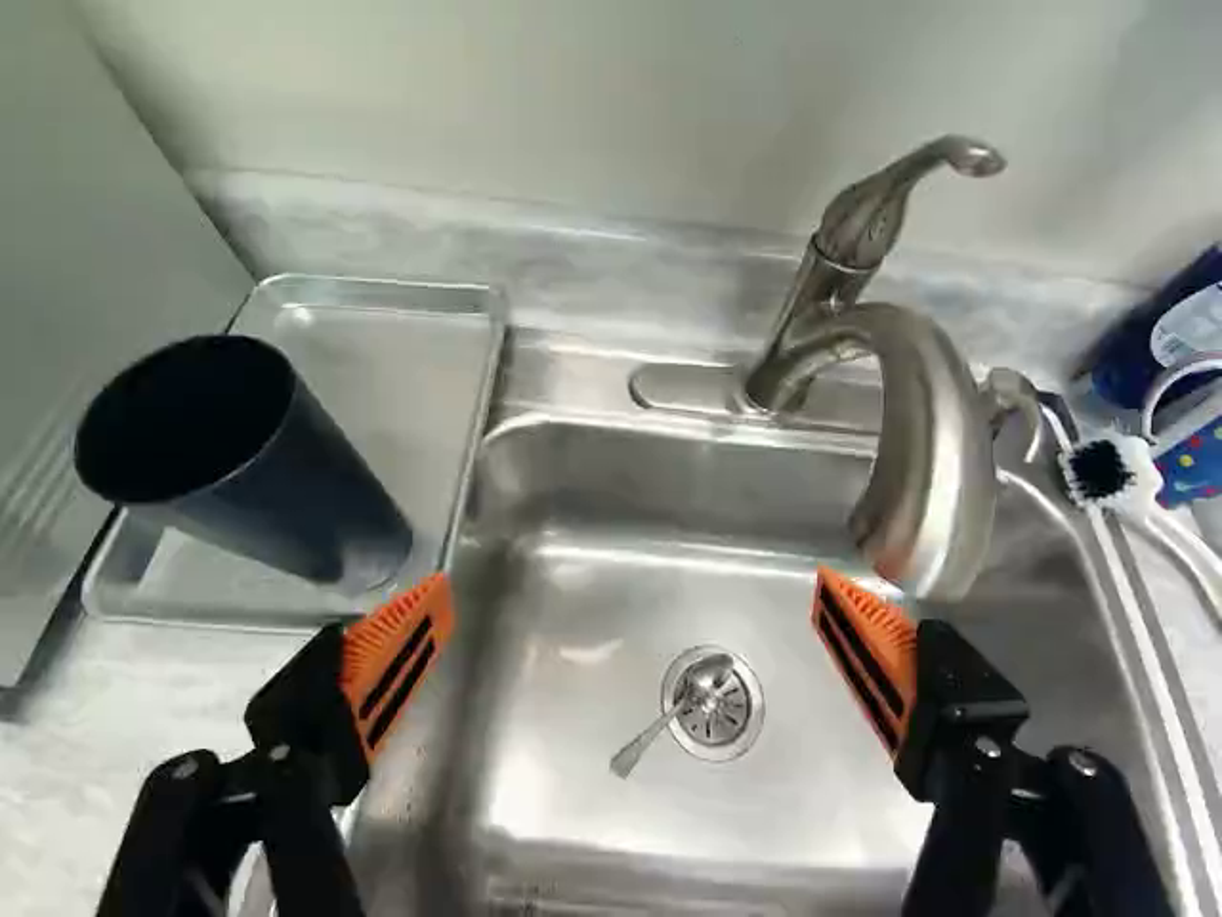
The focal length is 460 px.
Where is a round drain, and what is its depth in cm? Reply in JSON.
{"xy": [715, 726], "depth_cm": 50.4}
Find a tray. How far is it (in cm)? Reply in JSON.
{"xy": [396, 354], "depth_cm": 42.6}
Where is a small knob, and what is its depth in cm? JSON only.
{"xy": [863, 218], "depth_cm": 27.0}
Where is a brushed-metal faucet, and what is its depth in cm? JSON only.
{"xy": [923, 514], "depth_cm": 17.4}
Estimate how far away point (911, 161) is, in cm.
25.0
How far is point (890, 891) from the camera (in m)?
0.433
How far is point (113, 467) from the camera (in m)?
0.198
